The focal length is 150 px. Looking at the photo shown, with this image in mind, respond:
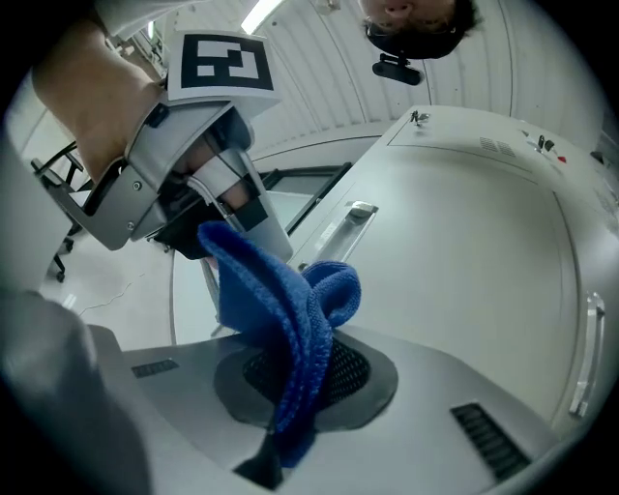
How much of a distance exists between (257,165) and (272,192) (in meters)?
1.282

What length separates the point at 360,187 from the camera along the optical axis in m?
0.190

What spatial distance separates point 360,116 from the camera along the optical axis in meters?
1.308

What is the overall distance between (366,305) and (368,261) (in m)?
0.040

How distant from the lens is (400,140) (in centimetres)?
22.3

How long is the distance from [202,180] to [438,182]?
0.765 ft

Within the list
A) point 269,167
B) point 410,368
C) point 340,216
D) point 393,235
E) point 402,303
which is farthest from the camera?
point 269,167

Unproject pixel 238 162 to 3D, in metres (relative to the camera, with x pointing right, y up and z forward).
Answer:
(-0.042, 0.049, 0.073)

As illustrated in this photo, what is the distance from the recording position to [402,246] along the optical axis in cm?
12.0

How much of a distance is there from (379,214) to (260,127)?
316.8cm

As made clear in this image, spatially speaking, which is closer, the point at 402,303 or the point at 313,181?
the point at 402,303

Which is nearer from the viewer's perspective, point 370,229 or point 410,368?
point 410,368

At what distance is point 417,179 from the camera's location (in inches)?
6.04

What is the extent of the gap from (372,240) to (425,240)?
49 mm

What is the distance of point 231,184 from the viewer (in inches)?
3.04

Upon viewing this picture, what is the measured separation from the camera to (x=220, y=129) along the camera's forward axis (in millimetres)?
64

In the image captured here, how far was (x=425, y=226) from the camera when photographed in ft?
0.389

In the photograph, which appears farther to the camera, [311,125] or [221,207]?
[311,125]

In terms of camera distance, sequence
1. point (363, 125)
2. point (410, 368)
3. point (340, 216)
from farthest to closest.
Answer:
point (363, 125) → point (340, 216) → point (410, 368)

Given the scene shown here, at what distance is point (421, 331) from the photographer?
0.079 metres

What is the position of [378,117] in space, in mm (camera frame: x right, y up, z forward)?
(743, 1430, 1205)

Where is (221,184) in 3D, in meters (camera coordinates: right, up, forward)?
(-0.054, 0.038, 0.075)

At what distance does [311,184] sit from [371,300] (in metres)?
2.097
